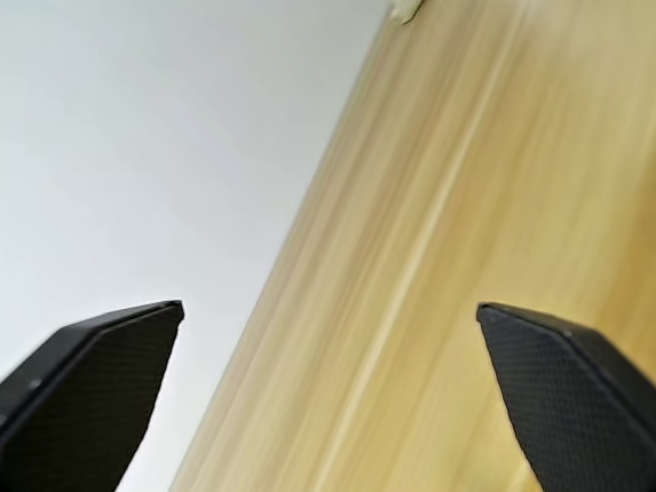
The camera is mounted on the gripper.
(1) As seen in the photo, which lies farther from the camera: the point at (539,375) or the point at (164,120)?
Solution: the point at (164,120)
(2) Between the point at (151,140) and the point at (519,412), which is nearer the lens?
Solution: the point at (519,412)
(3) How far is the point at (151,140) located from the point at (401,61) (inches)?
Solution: 14.3 in
